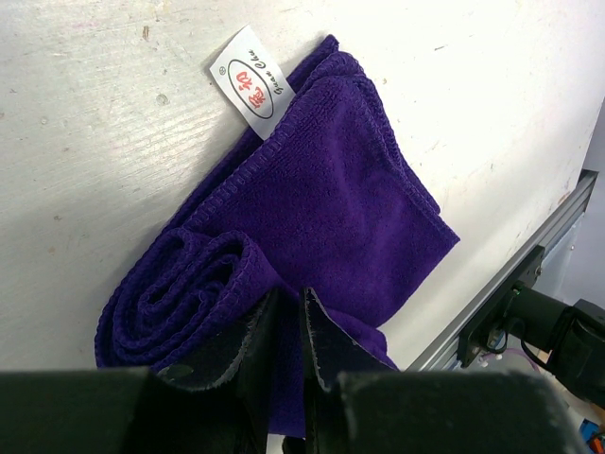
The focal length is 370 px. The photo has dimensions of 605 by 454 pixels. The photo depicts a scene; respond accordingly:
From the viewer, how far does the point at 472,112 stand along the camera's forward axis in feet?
0.82

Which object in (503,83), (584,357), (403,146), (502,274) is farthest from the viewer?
(502,274)

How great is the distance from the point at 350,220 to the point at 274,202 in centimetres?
4.2

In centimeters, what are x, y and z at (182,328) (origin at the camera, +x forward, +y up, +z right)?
(11.5, -3.1, -3.9)

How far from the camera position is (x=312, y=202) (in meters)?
0.15

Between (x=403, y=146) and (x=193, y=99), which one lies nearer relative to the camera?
(x=193, y=99)

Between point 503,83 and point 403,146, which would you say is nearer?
point 403,146

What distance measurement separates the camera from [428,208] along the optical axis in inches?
7.72

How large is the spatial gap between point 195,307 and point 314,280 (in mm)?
63

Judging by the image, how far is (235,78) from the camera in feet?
0.42

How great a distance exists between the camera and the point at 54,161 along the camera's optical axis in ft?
0.33

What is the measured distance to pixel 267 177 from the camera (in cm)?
13.5

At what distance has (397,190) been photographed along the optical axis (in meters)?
0.18

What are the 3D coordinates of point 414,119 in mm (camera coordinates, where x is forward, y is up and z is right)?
(209, 63, 60)

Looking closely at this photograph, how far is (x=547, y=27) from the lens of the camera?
0.932 feet

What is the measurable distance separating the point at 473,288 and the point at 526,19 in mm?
250

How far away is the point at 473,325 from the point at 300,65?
1.190 feet
